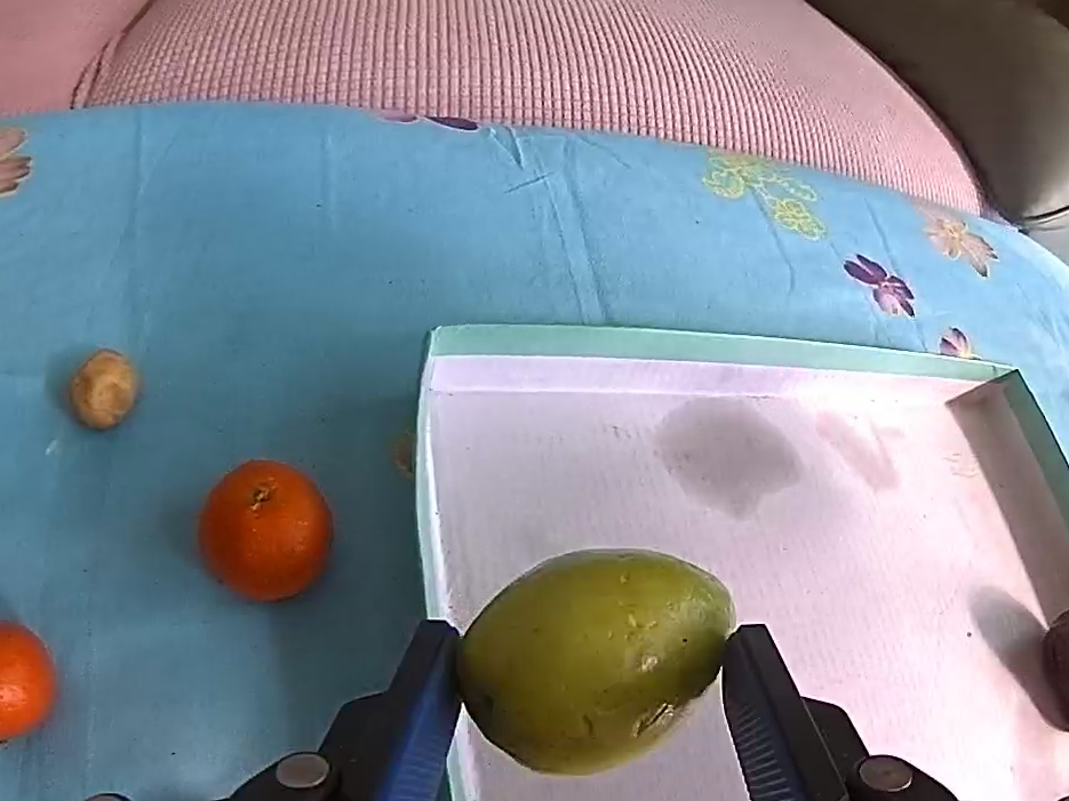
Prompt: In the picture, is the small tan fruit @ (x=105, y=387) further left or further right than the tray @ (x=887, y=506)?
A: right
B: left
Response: B

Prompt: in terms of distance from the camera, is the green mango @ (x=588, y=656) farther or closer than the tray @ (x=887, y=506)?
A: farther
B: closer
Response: B

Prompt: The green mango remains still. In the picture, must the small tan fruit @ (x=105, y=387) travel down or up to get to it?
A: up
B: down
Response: B

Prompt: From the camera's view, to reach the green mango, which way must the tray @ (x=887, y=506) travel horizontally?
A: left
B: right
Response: A

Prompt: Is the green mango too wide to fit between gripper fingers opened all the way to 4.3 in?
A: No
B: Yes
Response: A

